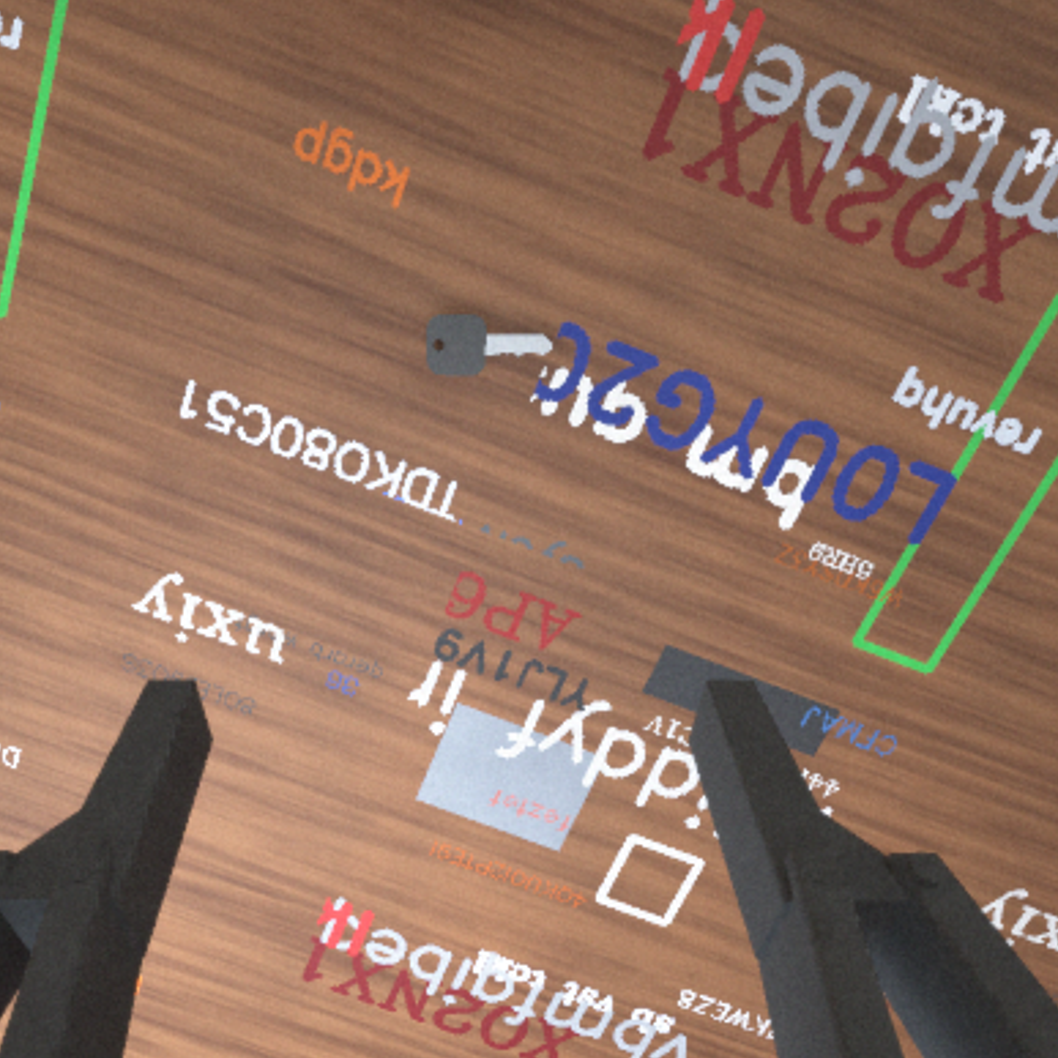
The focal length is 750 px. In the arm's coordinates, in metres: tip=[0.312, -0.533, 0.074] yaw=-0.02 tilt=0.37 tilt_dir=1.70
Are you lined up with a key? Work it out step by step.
Key: pixel (471, 343)
Going straight down, the gripper lands at: (473, 512)
Gap right in the image ~ -0.001 m
Gap up in the image ~ 0.063 m
Image right, in the arm's axes = (cos(yaw), sin(yaw)) = (cos(-0.02), sin(-0.02)) = (1.000, -0.020)
Image up, in the arm's axes = (-sin(yaw), cos(yaw)) = (0.020, 1.000)
Move = gap right * image right + gap up * image up = -0.001 * (1.000, -0.020) + 0.063 * (0.020, 1.000) = (0.000, 0.063) m
Target = tip + move = (0.312, -0.533) + (0.000, 0.063) = (0.312, -0.470) m
Length of the move = sqrt(0.000**2 + 0.063**2) = 0.063 m
Lined up (within 0.02 m)? 0.063 >= 0.02, so no
